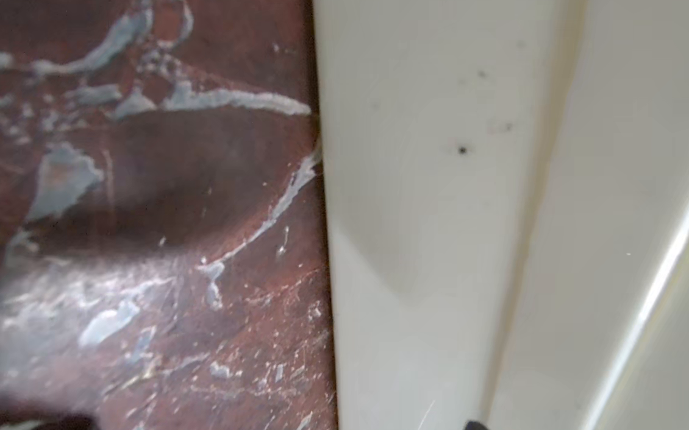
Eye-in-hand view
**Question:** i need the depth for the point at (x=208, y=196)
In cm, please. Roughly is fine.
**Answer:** The point at (x=208, y=196) sits about 9 cm away.

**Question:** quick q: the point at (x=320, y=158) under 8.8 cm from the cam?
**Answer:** No.

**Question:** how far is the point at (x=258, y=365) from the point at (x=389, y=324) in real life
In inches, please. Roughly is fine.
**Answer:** Around 2 in.

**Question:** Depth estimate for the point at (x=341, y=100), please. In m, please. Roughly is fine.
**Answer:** The point at (x=341, y=100) sits about 0.11 m away.

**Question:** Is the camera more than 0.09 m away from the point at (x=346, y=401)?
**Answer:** Yes.

